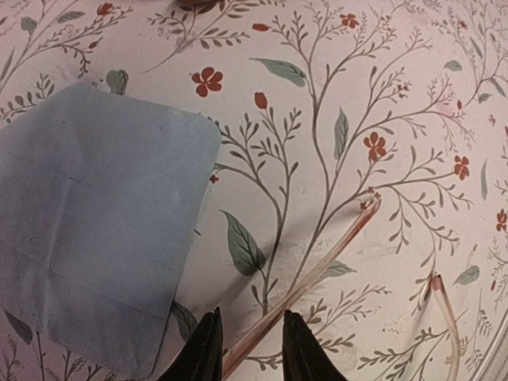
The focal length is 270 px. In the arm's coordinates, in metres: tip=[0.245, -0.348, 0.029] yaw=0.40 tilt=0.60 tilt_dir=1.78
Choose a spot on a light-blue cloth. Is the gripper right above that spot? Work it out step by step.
Light-blue cloth: at (105, 172)
Where the gripper would land: (245, 305)
Offset right in the image ≈ -0.069 m
Offset up in the image ≈ 0.062 m
Image right, in the arm's axes = (cos(yaw), sin(yaw)) = (cos(0.40), sin(0.40)) = (0.921, 0.389)
Image up, in the arm's axes = (-sin(yaw), cos(yaw)) = (-0.389, 0.921)
Move = offset right · image right + offset up · image up = -0.069 · (0.921, 0.389) + 0.062 · (-0.389, 0.921) = (-0.088, 0.030) m
Goal = tip + move = (0.245, -0.348) + (-0.088, 0.030) = (0.157, -0.318) m
Distance to move = √((-0.088)² + 0.030²) = 0.093 m
Lined up (within 0.02 m)? 0.093 ≥ 0.02, so no
